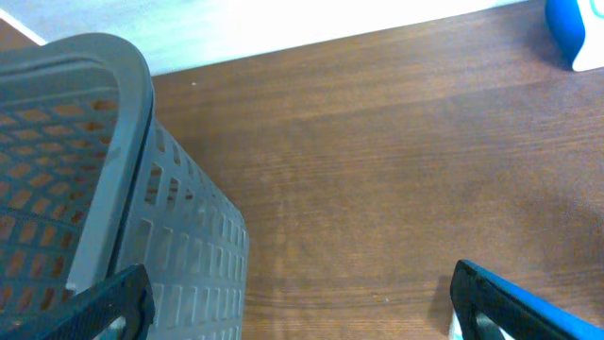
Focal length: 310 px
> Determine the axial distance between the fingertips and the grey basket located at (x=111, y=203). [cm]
5.0 cm
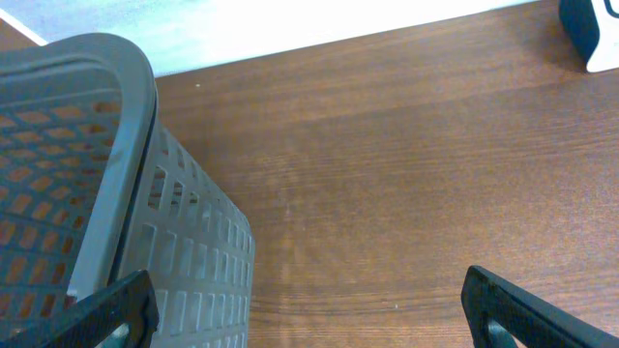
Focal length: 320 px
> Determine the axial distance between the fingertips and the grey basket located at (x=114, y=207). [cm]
5.0 cm
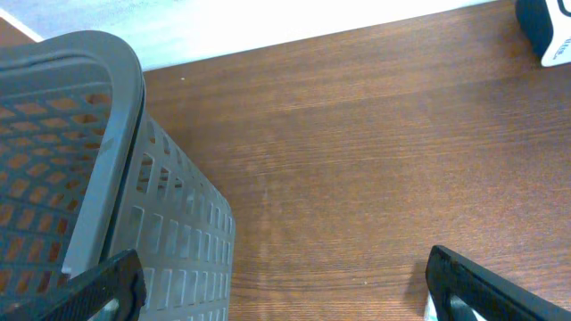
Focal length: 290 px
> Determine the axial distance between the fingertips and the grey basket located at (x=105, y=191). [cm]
5.0 cm
